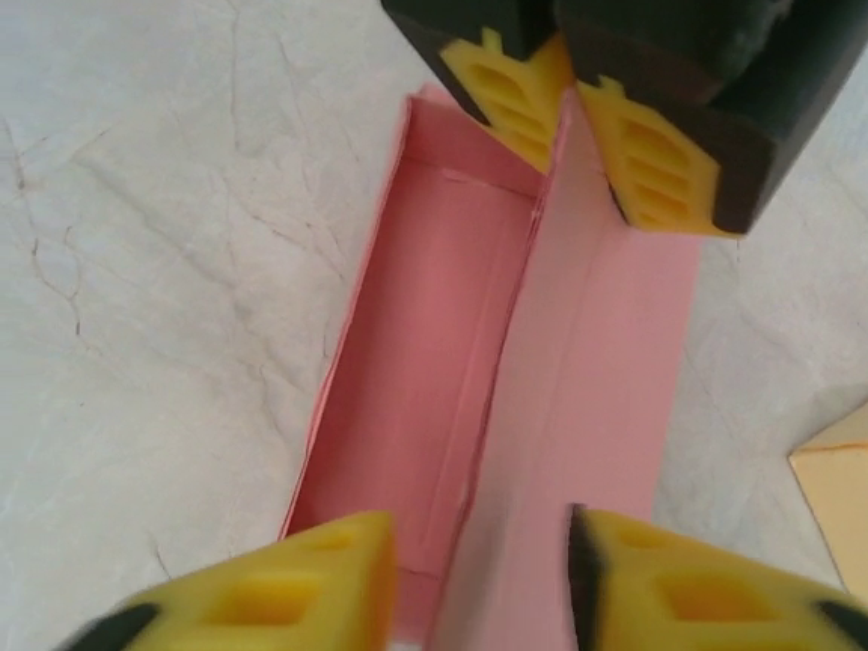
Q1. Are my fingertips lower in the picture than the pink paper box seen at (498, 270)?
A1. Yes.

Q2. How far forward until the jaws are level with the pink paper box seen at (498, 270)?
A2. 5.9 inches.

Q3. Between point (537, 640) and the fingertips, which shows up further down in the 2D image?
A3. Point (537, 640).

